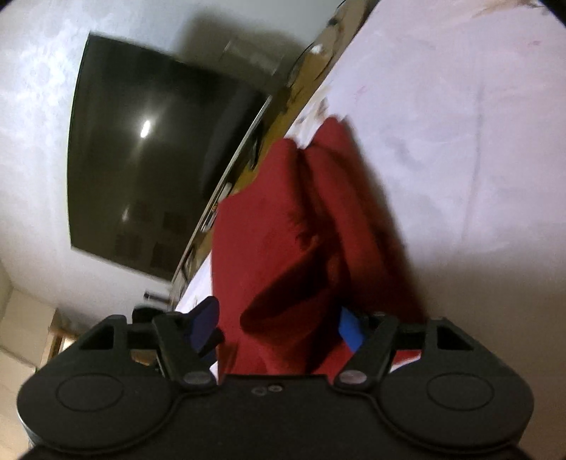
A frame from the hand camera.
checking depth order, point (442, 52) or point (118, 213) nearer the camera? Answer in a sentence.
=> Weighing point (442, 52) against point (118, 213) for camera distance, the nearer is point (442, 52).
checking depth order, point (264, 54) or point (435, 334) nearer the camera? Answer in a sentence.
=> Weighing point (264, 54) against point (435, 334) for camera distance, the nearer is point (435, 334).
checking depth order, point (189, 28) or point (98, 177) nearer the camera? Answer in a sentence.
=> Weighing point (189, 28) against point (98, 177) for camera distance, the nearer is point (189, 28).
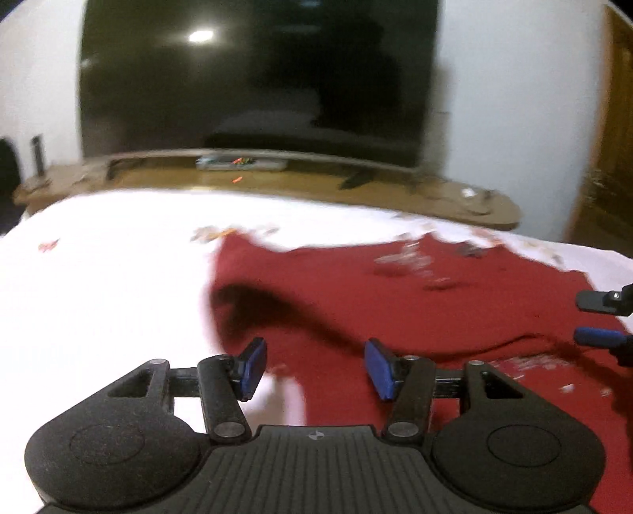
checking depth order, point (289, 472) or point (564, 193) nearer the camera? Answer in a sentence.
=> Weighing point (289, 472) against point (564, 193) for camera distance, the nearer is point (289, 472).
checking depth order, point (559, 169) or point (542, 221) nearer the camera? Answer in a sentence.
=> Weighing point (559, 169) against point (542, 221) for camera distance, the nearer is point (559, 169).
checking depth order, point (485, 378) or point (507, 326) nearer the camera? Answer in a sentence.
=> Weighing point (485, 378) against point (507, 326) for camera distance, the nearer is point (485, 378).
